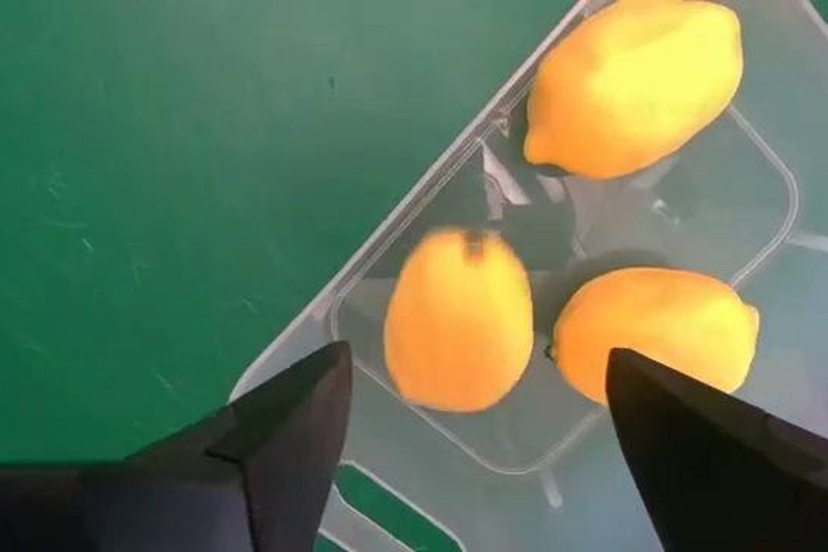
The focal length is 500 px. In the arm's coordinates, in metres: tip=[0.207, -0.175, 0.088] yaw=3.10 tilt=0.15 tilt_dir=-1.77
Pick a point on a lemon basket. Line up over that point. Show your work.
Lemon basket: at (782, 206)
Going straight down, the gripper lands at: (474, 319)
Error right in the picture ≈ 0.126 m
Error up in the picture ≈ 0.028 m
Picture right, in the arm's axes = (cos(yaw), sin(yaw)) = (cos(3.10), sin(3.10)) = (-0.999, 0.042)
Picture up, in the arm's axes = (-sin(yaw), cos(yaw)) = (-0.042, -0.999)
Move = error right · picture right + error up · picture up = 0.126 · (-0.999, 0.042) + 0.028 · (-0.042, -0.999) = (-0.127, -0.023) m
Goal = tip + move = (0.207, -0.175) + (-0.127, -0.023) = (0.080, -0.198) m
Distance to move = √((-0.127)² + (-0.023)²) = 0.129 m
Lined up already (within 0.02 m)? 0.129 ≥ 0.02, so no
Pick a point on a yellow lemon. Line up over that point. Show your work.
Yellow lemon: at (637, 83)
Going straight down, the gripper lands at: (474, 319)
Error right in the picture ≈ 0.042 m
Error up in the picture ≈ 0.065 m
Picture right, in the arm's axes = (cos(yaw), sin(yaw)) = (cos(3.10), sin(3.10)) = (-0.999, 0.042)
Picture up, in the arm's axes = (-sin(yaw), cos(yaw)) = (-0.042, -0.999)
Move = error right · picture right + error up · picture up = 0.042 · (-0.999, 0.042) + 0.065 · (-0.042, -0.999) = (-0.045, -0.063) m
Goal = tip + move = (0.207, -0.175) + (-0.045, -0.063) = (0.162, -0.238) m
Distance to move = √((-0.045)² + (-0.063)²) = 0.077 m
Lined up already (within 0.02 m)? 0.077 ≥ 0.02, so no
